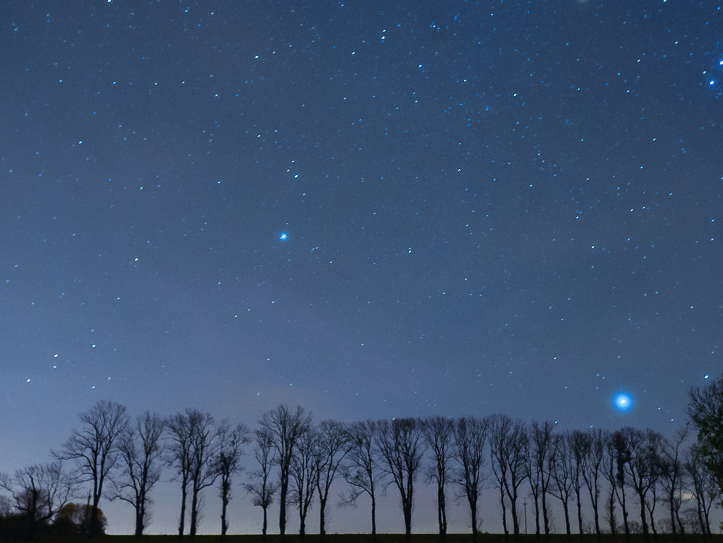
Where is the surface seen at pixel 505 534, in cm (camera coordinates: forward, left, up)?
(7346, -1886, -3370)

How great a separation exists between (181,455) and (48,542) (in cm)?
2359

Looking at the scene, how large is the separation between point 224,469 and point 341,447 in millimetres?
14744

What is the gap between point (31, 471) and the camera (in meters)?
61.1

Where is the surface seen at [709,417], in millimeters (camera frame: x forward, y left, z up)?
(45088, -28504, -11793)

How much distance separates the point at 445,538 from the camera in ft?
229

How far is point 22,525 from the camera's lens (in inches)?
2030

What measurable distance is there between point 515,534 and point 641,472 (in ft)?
76.1

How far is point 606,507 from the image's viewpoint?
3150 inches

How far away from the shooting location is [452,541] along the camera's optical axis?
71275 millimetres

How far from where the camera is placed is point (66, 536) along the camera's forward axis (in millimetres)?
58444

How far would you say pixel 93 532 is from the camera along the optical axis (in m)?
62.5

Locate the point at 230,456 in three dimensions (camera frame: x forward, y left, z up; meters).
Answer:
(71.30, 16.09, -22.65)

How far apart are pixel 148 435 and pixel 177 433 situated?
334cm

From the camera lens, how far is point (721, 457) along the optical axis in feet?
142

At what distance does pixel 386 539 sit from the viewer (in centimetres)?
7274
